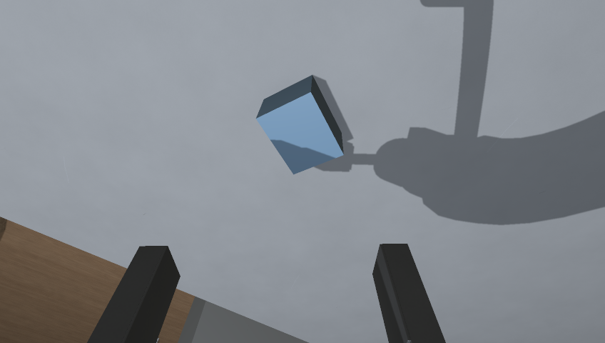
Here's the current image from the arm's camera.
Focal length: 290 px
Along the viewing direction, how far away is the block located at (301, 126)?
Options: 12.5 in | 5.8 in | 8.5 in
8.5 in
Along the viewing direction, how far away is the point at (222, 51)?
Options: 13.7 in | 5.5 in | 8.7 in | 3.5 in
8.7 in
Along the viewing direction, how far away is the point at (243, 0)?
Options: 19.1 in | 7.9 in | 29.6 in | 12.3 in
7.9 in
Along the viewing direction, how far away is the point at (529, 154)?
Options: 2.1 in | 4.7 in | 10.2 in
10.2 in
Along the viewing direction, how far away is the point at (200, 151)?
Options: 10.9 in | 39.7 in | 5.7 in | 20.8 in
10.9 in
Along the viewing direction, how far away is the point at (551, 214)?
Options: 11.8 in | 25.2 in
11.8 in
